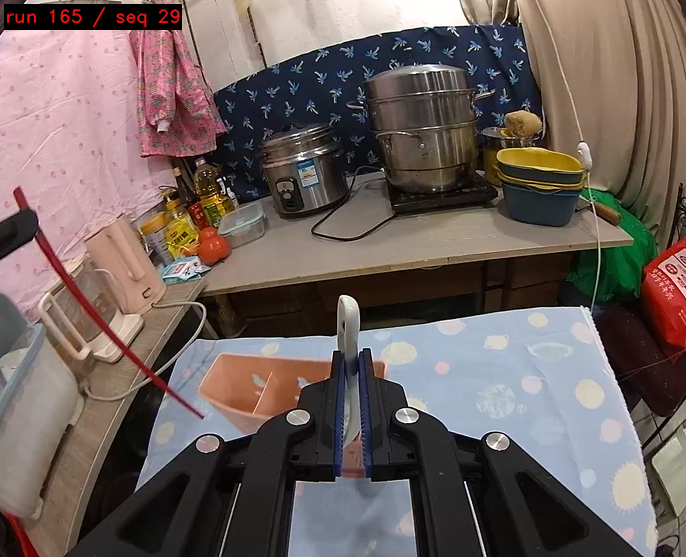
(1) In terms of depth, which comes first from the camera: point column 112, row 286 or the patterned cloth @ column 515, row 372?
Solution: The patterned cloth @ column 515, row 372, by the look of it.
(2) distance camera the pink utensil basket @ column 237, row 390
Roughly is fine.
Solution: Maybe 304 mm.
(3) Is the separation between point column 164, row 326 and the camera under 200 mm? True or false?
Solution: False
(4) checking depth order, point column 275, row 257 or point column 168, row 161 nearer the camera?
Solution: Point column 275, row 257, by the look of it.
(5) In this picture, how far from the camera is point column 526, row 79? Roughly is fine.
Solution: 641 mm or so.
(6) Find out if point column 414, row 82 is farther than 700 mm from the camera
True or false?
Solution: False
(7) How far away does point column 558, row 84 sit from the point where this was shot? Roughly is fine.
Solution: It's 564 mm away.
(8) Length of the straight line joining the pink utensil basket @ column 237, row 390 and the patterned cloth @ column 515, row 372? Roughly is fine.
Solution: The distance is about 353 mm.
